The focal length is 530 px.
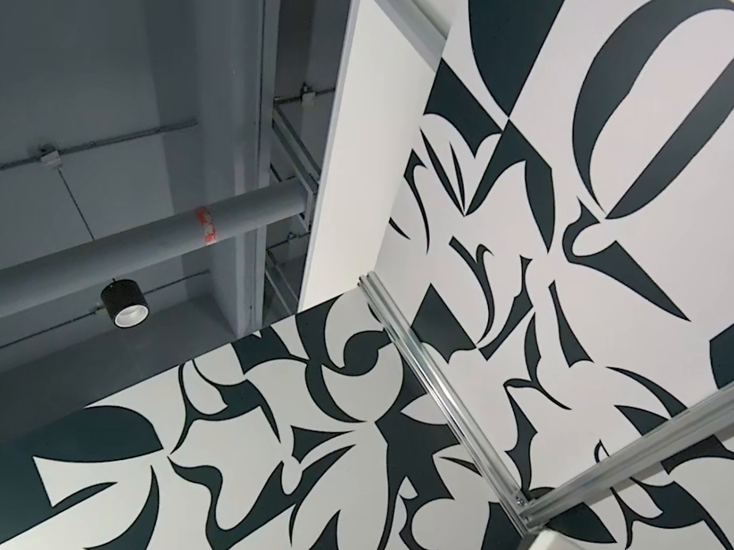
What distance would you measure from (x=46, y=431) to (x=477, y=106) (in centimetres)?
76.8

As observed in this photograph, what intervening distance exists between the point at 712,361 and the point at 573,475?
1.012 feet

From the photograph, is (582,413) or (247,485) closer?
(582,413)

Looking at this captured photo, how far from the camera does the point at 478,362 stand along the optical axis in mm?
873

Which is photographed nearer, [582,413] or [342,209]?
[582,413]

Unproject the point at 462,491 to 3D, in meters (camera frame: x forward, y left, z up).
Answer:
(0.897, -0.170, -0.362)

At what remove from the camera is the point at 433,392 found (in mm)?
982

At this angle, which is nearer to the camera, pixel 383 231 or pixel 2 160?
pixel 383 231

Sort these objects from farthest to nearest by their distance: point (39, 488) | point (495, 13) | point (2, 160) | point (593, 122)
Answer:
1. point (2, 160)
2. point (39, 488)
3. point (495, 13)
4. point (593, 122)

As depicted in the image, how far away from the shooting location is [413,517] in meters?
0.85

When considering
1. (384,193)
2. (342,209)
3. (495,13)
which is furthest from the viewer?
(342,209)

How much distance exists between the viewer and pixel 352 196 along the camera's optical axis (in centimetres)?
114.9

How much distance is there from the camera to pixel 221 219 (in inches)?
102.08

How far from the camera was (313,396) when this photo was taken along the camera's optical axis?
938 millimetres

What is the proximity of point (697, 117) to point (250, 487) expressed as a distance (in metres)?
0.75

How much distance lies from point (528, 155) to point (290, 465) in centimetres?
57.7

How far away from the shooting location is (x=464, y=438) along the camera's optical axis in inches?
37.06

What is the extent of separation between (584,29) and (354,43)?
50.6 centimetres

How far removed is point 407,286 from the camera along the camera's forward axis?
0.98 metres

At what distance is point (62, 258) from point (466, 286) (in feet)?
6.66

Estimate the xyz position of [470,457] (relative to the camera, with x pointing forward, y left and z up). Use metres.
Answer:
(0.933, -0.191, -0.316)

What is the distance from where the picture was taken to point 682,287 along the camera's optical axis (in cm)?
54.1

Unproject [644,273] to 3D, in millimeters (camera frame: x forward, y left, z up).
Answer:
(573, -308, 0)
